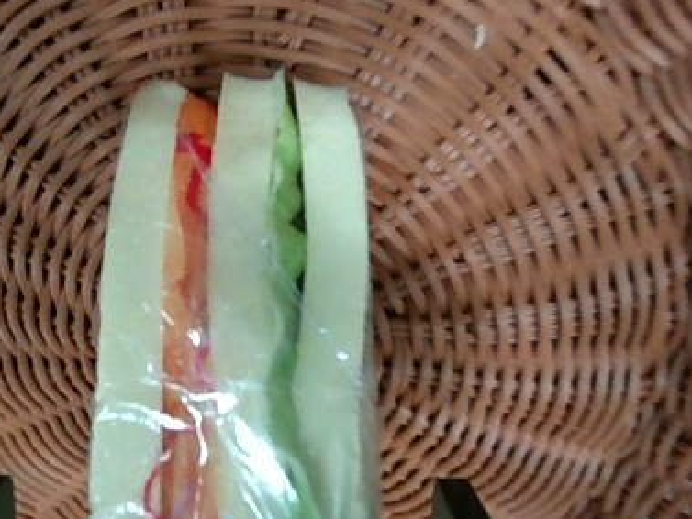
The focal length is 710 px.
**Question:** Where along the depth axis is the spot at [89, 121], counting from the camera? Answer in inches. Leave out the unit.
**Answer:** 6.6

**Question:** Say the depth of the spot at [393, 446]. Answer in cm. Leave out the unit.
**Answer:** 20.1

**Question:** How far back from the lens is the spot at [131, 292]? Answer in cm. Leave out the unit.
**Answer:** 12.8

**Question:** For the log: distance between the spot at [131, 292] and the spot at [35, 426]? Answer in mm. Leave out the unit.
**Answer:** 104

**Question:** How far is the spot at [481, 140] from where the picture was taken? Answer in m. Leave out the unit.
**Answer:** 0.165

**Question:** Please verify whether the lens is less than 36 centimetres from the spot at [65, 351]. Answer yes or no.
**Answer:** yes

